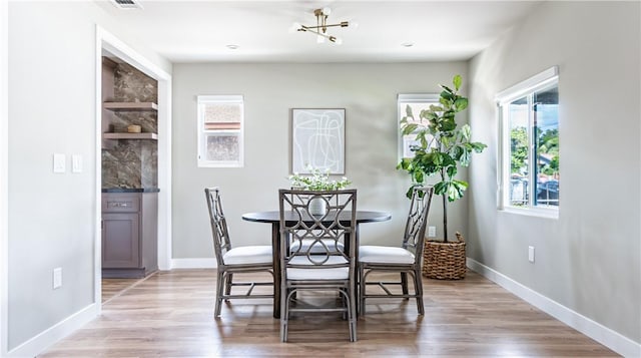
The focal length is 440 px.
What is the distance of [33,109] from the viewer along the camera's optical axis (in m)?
2.58

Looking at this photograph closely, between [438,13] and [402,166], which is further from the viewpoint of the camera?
[402,166]

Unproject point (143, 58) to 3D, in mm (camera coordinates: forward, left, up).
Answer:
(4281, 1707, 1160)

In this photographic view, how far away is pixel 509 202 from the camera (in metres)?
4.23

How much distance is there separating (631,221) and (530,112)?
1559 millimetres

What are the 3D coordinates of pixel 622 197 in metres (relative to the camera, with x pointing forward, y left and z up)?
(2.54, -1.73, -0.10)

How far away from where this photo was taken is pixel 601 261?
273cm

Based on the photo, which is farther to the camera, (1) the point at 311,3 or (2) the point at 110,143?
(2) the point at 110,143

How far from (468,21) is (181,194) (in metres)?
3.54

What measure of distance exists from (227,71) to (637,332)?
4456 mm

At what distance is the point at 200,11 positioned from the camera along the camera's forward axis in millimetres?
3559

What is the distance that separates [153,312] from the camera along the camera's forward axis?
11.1 ft

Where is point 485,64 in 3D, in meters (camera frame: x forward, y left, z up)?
(4.67, -1.73, 1.20)

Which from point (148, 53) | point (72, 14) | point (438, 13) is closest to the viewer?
point (72, 14)

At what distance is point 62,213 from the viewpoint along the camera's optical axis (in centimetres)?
287

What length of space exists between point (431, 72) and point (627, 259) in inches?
126

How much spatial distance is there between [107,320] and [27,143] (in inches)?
55.3

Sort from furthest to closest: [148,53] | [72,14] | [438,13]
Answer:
[148,53], [438,13], [72,14]

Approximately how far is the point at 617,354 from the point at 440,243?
2.14m

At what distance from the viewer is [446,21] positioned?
12.5ft

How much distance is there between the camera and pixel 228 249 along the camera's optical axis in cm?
356

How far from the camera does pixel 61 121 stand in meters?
2.86

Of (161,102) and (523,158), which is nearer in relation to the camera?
(523,158)
